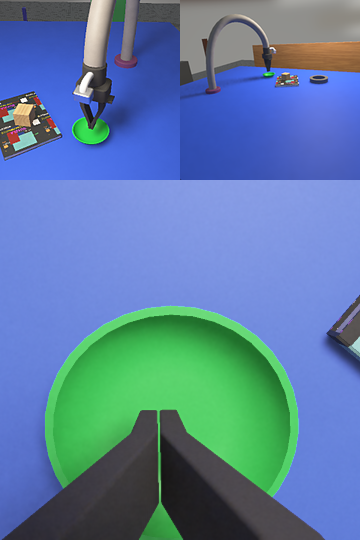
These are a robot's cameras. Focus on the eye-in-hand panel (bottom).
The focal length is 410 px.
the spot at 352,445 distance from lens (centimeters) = 18
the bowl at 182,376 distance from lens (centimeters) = 16
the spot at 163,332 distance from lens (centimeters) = 15
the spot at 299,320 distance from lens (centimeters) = 16
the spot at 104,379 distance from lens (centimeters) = 16
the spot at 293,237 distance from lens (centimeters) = 16
